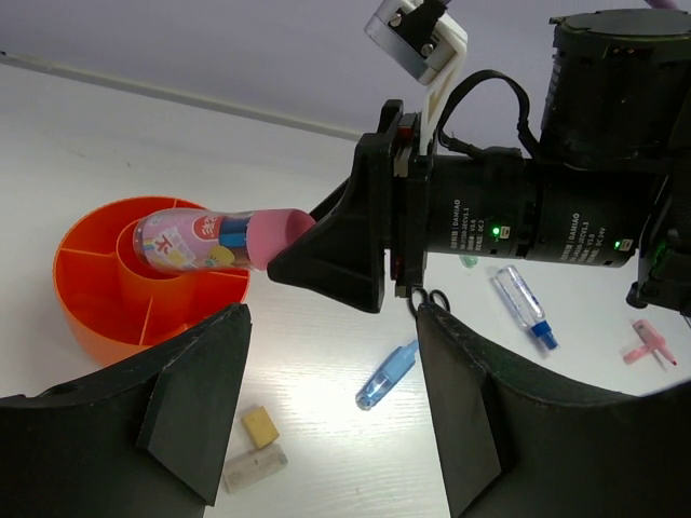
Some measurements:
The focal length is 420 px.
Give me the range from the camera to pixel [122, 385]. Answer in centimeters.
Depth: 7.6 centimeters.
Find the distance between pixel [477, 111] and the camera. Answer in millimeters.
Close to 719 millimeters.
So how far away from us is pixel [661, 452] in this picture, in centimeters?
3.9 centimeters, roughly.
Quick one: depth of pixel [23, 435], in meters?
Depth: 0.049 meters.
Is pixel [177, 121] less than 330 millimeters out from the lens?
No
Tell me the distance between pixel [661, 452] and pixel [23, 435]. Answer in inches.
Estimated: 2.7 inches.
